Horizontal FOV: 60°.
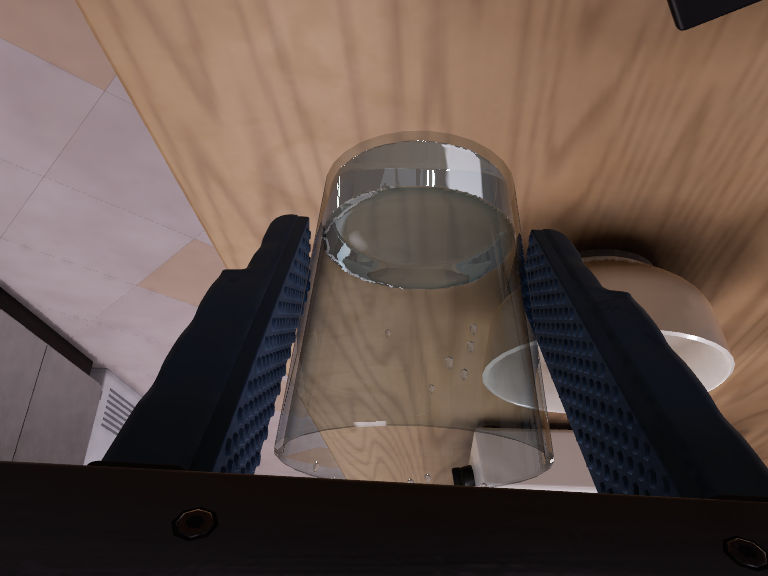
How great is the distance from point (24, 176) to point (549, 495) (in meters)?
2.050

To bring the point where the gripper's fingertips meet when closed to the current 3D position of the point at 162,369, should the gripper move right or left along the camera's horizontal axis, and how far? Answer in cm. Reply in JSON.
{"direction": "left", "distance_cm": 5.0}

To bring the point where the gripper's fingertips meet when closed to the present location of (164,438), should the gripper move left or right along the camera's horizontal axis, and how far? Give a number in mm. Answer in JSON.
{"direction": "left", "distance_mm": 43}

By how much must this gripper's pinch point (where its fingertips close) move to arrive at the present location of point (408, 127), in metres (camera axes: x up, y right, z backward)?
(0.069, 0.002, -0.120)

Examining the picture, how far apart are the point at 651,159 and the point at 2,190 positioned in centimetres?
199.0

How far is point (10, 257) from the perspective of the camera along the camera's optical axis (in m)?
2.252

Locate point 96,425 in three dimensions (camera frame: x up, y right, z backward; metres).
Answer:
(-0.630, -1.318, -3.075)

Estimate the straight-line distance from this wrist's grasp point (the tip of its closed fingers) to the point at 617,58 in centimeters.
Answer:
14.6

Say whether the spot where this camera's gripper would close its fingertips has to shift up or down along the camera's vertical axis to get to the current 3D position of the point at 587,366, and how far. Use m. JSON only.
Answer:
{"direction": "down", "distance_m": 0.025}

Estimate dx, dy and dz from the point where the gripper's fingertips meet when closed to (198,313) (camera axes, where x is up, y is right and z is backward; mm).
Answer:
(-14, -49, 69)

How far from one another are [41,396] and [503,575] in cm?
289.1

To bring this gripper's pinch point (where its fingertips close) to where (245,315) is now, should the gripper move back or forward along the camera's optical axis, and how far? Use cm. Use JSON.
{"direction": "back", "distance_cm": 6.9}

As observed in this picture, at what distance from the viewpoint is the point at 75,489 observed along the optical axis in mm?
75

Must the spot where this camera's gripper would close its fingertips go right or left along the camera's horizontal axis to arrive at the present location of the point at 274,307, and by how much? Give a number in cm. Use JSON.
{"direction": "left", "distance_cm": 3.4}

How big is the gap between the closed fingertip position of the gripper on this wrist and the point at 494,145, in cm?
15.0

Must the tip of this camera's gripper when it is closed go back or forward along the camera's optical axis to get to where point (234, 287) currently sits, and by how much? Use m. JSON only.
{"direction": "back", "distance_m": 0.057}

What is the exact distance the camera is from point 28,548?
6.7cm

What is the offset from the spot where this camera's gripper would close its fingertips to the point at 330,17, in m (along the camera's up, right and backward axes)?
(0.100, -0.032, -0.064)

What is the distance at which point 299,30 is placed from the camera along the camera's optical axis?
10.95 inches

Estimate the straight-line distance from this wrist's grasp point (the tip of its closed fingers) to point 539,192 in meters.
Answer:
0.184
